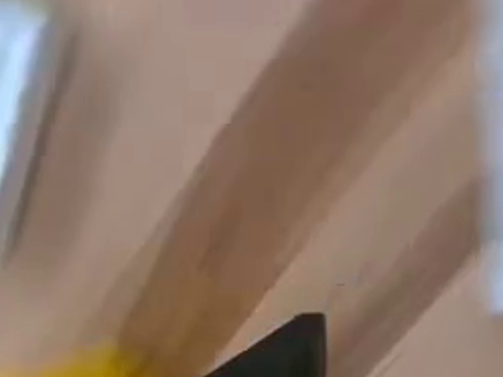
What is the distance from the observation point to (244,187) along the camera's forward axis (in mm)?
223

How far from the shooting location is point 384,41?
0.650 ft

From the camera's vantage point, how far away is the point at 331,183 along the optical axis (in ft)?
0.70

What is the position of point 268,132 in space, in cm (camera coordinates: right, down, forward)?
(0.6, -1.8, 21.7)

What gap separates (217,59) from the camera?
0.717ft

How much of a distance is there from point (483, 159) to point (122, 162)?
120mm

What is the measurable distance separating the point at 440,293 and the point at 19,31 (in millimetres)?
152

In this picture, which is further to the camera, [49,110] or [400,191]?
[49,110]

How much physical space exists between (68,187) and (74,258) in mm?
25

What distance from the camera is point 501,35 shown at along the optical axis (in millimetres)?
172

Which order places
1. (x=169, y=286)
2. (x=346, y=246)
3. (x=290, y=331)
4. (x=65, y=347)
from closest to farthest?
(x=290, y=331)
(x=346, y=246)
(x=169, y=286)
(x=65, y=347)

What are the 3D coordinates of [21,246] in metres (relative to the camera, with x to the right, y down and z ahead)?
(-0.079, 0.021, 0.258)

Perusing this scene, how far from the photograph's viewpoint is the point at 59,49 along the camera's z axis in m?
0.23

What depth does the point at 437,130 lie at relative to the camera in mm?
197

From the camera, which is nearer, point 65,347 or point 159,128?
point 159,128

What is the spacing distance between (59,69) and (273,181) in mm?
79

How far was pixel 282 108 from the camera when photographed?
21.4 cm

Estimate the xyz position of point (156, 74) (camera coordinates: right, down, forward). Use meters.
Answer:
(-0.028, -0.036, 0.227)

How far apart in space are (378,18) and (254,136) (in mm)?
54

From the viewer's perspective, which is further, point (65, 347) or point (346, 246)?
point (65, 347)

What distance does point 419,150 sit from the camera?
0.20 metres

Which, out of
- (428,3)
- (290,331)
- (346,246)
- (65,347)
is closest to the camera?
(290,331)

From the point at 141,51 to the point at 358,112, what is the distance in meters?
0.07
